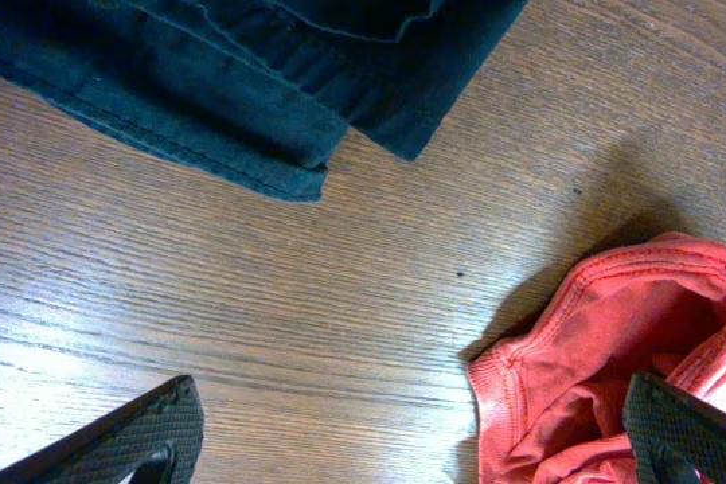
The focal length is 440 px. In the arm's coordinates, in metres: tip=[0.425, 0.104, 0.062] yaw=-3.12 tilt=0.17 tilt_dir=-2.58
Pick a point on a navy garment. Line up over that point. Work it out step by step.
Navy garment: pixel (229, 85)
Spot straight below the gripper: (387, 265)
Offset right in the picture ≈ -0.039 m
Offset up in the picture ≈ 0.064 m
Picture right, in the arm's axes = (cos(yaw), sin(yaw)) = (cos(-3.12), sin(-3.12)) = (-1.000, -0.022)
Picture up, in the arm's axes = (-sin(yaw), cos(yaw)) = (0.022, -1.000)
Move = offset right × picture right + offset up × picture up = -0.039 × (-1.000, -0.022) + 0.064 × (0.022, -1.000) = (0.040, -0.063) m
Target = tip + move = (0.425, 0.104) + (0.040, -0.063) = (0.465, 0.041) m
Distance to move = √(0.040² + (-0.063)²) = 0.075 m
Lined up already (within 0.02 m)? 0.075 ≥ 0.02, so no
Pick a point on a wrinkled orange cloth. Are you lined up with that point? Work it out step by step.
Wrinkled orange cloth: pixel (662, 309)
Spot straight below the gripper: (387, 265)
Offset right in the picture ≈ 0.109 m
Offset up in the picture ≈ -0.021 m
Picture right, in the arm's axes = (cos(yaw), sin(yaw)) = (cos(-3.12), sin(-3.12)) = (-1.000, -0.022)
Picture up, in the arm's axes = (-sin(yaw), cos(yaw)) = (0.022, -1.000)
Move = offset right × picture right + offset up × picture up = 0.109 × (-1.000, -0.022) + (-0.021) × (0.022, -1.000) = (-0.109, 0.019) m
Target = tip + move = (0.425, 0.104) + (-0.109, 0.019) = (0.316, 0.123) m
Distance to move = √((-0.109)² + 0.019²) = 0.111 m
Lined up (within 0.02 m)? 0.111 ≥ 0.02, so no
